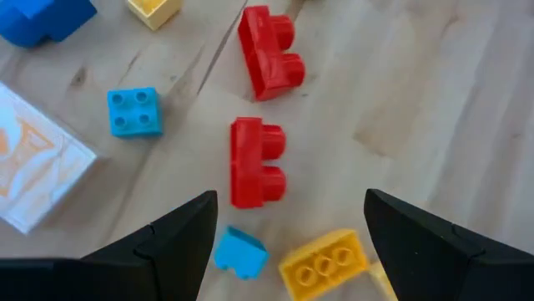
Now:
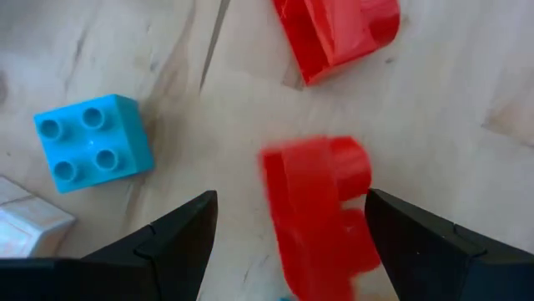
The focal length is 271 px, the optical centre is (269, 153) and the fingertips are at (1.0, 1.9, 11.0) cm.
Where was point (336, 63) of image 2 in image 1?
[268, 88]
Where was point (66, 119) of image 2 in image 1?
[126, 96]
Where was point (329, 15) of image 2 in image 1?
[268, 65]
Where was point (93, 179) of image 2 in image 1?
[134, 130]
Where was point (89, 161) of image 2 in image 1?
[135, 119]
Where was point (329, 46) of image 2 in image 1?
[266, 80]
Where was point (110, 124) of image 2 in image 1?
[149, 101]
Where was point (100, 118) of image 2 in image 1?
[145, 97]
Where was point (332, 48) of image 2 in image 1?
[267, 81]
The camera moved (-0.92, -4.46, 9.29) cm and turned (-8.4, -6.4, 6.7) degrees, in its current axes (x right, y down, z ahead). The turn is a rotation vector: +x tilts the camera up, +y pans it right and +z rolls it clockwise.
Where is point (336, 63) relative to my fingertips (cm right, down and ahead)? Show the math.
Match in image 1: (268, 88)
Lens distortion: small
Without the rotation = (268, 88) rotated by (8.4, 6.4, -6.7) degrees = (289, 43)
Parallax in x = 289 - 336 = -47 px
Pixels from centre = 289 - 269 = 20 px
Depth = (focal length * move right - pixels from centre * move ahead) / parallax = (271 * (-0.92) - 20 * 9.29) / (-47) = (-249.32 - 185.8) / (-47) = -435.12 / (-47) = 9.3 cm
Right of the camera = (x - centre x) * depth / focal length = (336 - 269) * 9.3 / 271 = 2.3 cm
Down from the camera = (y - centre y) * depth / focal length = (63 - 153) * 9.3 / 271 = -3.1 cm
From the fingertips = (right, down, depth) - fingertips = (2.3, -3.1, 9.3) - (1.0, 1.9, 11.0) = (1.3, -5.0, -1.7) cm
Between the fingers? no
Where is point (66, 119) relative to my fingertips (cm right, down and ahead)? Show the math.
Match in image 1: (126, 96)
Lens distortion: small
Without the rotation = (126, 96) rotated by (8.4, 6.4, -6.7) degrees = (150, 73)
Parallax in x = 150 - 66 = 84 px
Pixels from centre = 150 - 269 = -119 px
Depth = (focal length * move right - pixels from centre * move ahead) / parallax = (271 * (-0.92) - (-119) * 9.29) / 84 = (-249.32 - (-1105.51)) / 84 = 856.19 / 84 = 10.2 cm
Right of the camera = (x - centre x) * depth / focal length = (66 - 269) * 10.2 / 271 = -7.6 cm
Down from the camera = (y - centre y) * depth / focal length = (119 - 153) * 10.2 / 271 = -1.3 cm
From the fingertips = (right, down, depth) - fingertips = (-7.6, -1.3, 10.2) - (1.0, 1.9, 11.0) = (-8.6, -3.2, -0.8) cm
Between the fingers? no
